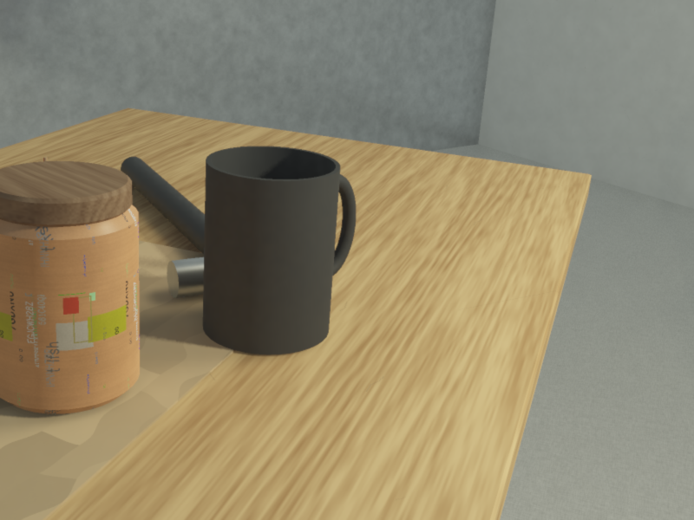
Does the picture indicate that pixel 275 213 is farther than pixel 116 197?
Yes

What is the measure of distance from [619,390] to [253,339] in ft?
6.50

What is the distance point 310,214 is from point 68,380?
0.563ft

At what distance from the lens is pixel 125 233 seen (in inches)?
19.10

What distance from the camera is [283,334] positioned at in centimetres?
58.3

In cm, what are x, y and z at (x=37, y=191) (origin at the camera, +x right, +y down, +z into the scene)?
(-15.6, -3.4, 46.6)

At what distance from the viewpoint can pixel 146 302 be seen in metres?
0.65

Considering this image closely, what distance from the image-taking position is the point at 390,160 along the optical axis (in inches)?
42.69

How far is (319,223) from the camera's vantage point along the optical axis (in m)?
0.57

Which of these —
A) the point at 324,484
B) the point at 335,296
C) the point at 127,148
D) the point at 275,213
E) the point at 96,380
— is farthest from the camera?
the point at 127,148

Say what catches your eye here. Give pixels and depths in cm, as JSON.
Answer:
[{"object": "mug", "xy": [272, 247], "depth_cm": 56.0}, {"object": "jar", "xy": [68, 286], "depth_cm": 47.0}]

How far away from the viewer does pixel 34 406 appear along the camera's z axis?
1.614 ft

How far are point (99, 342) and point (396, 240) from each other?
0.38m

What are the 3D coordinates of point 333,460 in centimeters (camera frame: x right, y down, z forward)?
(-0.7, 10.5, 48.0)

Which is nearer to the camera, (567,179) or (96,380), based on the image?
(96,380)

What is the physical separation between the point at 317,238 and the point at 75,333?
0.532ft

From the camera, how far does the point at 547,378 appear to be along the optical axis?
2.42 meters

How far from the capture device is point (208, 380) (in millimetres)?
552
